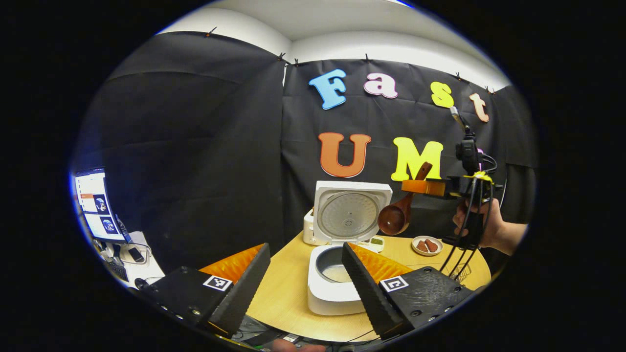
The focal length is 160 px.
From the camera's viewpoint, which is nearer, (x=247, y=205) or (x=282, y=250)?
(x=282, y=250)

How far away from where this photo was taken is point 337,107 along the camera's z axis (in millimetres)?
872

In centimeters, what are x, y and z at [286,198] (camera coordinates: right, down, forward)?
(-17.7, 15.6, 103.0)

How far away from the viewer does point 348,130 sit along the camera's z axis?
873 millimetres

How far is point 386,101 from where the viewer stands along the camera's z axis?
76.3cm

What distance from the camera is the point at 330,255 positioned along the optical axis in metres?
0.456

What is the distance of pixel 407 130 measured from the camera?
29.56 inches

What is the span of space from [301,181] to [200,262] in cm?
85.0

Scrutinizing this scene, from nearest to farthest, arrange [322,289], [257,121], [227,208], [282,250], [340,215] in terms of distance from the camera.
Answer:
[322,289]
[340,215]
[282,250]
[227,208]
[257,121]

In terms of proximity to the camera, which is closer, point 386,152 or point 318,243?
point 318,243

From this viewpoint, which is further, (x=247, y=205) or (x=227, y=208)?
(x=247, y=205)

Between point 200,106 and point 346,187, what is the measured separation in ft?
2.382

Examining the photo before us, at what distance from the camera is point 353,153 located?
877 millimetres

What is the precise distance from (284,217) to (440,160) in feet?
3.636

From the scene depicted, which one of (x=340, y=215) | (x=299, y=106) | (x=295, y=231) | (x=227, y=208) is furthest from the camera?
(x=295, y=231)

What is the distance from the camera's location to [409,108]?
28.38 inches

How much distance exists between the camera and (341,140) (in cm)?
89.2

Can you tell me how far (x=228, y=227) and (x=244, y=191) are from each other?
0.246 metres

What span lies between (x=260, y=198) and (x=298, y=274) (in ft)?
1.819

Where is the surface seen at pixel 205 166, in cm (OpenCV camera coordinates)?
(-49.7, -6.0, 60.1)

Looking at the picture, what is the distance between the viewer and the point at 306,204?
39.60 inches

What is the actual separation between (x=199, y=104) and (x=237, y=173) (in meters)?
0.457

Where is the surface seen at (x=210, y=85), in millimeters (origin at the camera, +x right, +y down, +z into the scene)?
(-490, -505, 497)
